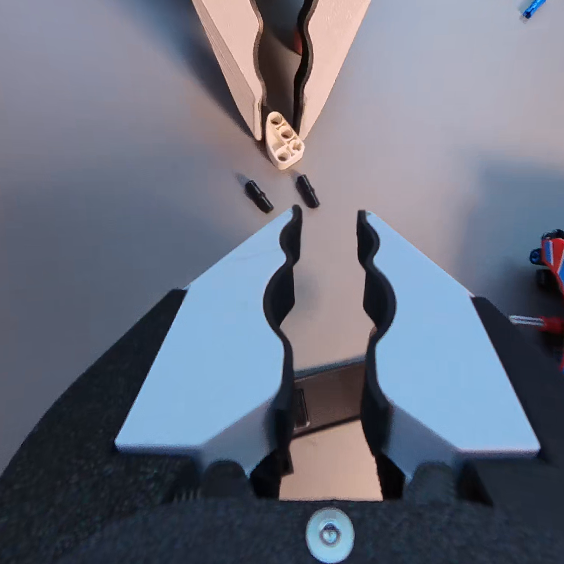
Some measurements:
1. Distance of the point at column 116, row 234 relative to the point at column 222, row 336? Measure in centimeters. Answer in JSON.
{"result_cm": 11.4}
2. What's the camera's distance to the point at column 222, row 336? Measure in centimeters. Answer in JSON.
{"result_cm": 8.6}
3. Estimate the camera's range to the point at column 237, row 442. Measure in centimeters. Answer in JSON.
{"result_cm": 7.0}
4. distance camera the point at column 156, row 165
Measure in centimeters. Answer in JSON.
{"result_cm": 18.5}
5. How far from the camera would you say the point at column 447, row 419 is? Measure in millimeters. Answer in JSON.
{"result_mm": 66}
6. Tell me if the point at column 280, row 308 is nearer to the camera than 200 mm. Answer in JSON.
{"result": true}
